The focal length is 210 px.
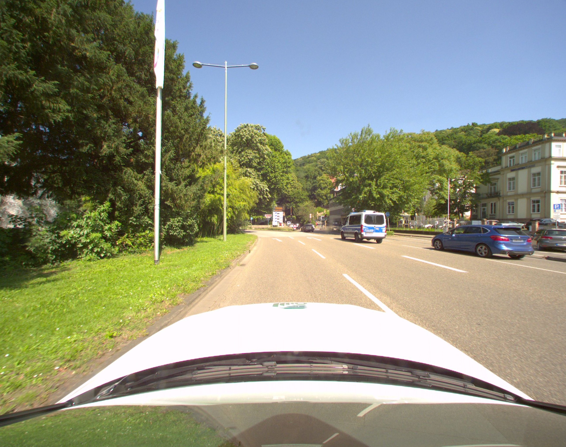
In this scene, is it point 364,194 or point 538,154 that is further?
point 538,154

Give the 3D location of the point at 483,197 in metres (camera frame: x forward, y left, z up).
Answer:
(45.00, -41.66, 5.26)

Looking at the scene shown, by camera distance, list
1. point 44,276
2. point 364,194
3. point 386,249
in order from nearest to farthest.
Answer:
point 44,276, point 386,249, point 364,194

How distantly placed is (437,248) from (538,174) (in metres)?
38.6

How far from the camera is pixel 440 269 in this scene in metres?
6.55

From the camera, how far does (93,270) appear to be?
6.03m

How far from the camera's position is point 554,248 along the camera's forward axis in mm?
13201

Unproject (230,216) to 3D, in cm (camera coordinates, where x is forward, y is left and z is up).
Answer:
(2080, 558, 58)

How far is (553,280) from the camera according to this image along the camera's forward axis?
5.61 metres

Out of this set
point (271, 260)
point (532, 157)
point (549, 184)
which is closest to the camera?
point (271, 260)

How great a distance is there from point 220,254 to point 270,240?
33.2 ft

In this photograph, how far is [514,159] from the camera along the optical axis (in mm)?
37229

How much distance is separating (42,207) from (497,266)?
15.7m

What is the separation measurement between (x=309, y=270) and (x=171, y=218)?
7232 mm

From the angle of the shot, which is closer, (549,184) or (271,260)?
(271,260)

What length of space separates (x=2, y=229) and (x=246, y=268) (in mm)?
7023

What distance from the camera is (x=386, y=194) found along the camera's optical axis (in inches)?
958

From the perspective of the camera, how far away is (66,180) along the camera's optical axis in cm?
989

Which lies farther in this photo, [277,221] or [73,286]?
[277,221]

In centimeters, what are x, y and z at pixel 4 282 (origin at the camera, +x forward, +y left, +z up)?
(492, 656, -137)

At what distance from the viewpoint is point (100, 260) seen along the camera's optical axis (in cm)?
738

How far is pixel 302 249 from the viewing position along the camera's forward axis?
1235 centimetres

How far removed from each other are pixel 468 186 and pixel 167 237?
2300 inches
